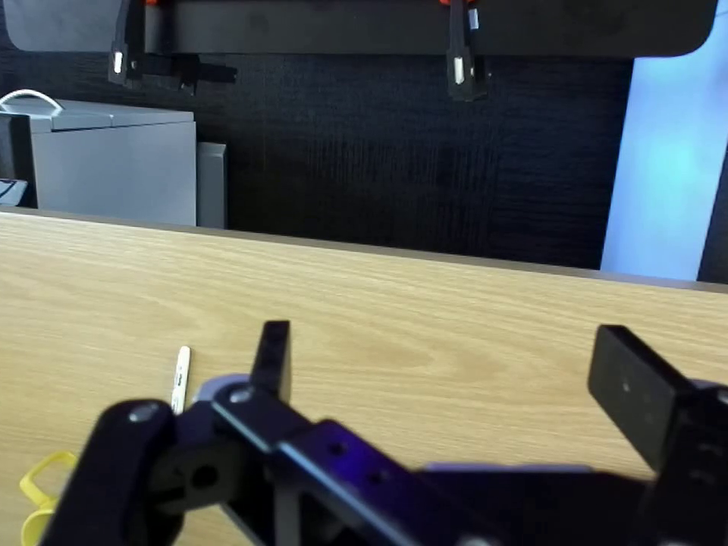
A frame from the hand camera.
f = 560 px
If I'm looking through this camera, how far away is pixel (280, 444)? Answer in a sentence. The camera sees pixel (280, 444) at a depth of 9.3 centimetres.
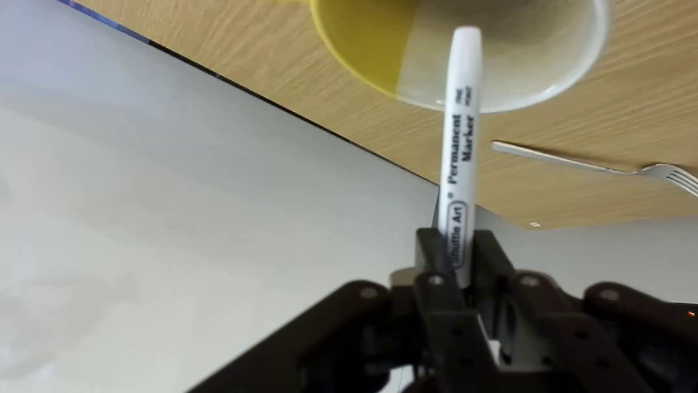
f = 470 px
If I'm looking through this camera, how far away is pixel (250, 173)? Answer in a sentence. The camera sees pixel (250, 173) at a depth of 66.6 centimetres.
